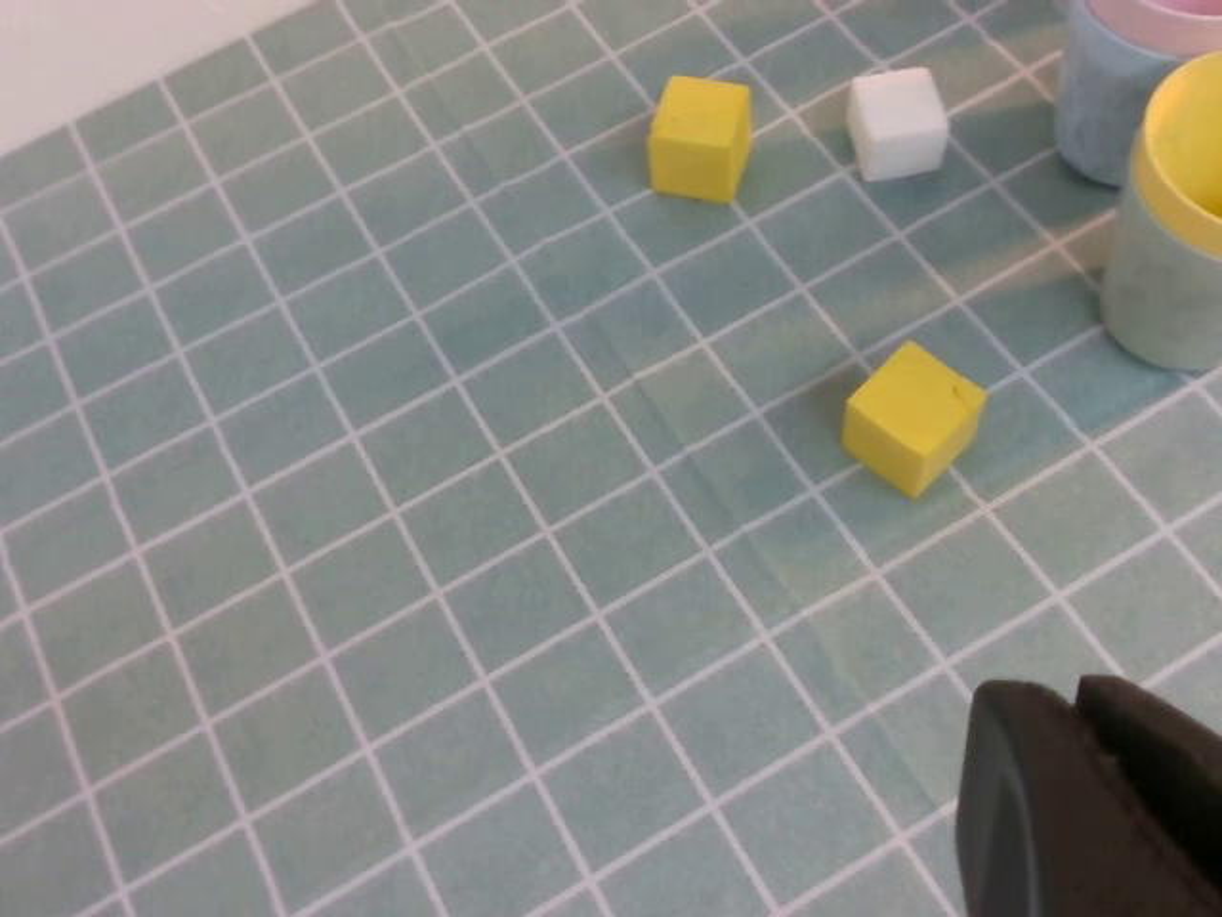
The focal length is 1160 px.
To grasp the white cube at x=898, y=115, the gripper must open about 3.9 cm.
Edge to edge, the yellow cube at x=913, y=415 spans 4.5 cm.
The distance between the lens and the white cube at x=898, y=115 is 48.5 cm.
